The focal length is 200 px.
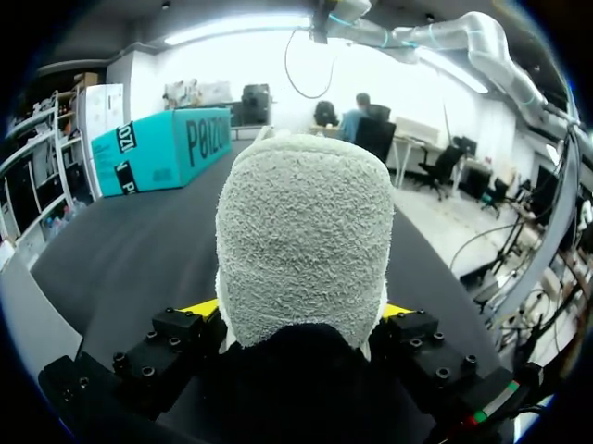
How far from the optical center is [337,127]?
8.156ft

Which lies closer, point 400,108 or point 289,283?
point 289,283

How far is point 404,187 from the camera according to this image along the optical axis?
2742mm

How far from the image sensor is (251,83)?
232.8 centimetres

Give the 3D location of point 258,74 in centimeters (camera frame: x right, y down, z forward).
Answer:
(-60.8, -233.5, 225.7)

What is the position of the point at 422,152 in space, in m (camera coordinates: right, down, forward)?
(2.161, -1.320, 2.733)

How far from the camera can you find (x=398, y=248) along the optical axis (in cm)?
20.5

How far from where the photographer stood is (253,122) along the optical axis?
2.355 m

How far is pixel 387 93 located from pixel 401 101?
0.301m

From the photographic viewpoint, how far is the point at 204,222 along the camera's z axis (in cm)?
23.1

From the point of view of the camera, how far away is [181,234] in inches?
8.11

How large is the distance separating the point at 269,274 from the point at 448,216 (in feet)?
9.169

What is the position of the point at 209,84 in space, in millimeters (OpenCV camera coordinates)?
(-1301, -2115, 2095)

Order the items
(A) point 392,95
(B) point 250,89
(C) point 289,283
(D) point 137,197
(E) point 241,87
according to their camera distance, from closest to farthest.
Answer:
(C) point 289,283 → (D) point 137,197 → (B) point 250,89 → (E) point 241,87 → (A) point 392,95

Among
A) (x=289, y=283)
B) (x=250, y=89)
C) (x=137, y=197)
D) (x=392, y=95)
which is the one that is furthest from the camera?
(x=392, y=95)

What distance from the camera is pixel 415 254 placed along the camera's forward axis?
0.196 meters

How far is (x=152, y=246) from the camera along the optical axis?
182 mm

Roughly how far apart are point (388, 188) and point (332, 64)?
3415mm

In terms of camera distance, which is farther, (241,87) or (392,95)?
(392,95)

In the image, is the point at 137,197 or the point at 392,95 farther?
the point at 392,95

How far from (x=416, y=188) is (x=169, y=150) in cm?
337.0

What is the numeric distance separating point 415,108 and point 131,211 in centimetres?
398.9

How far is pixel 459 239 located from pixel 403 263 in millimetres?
2156
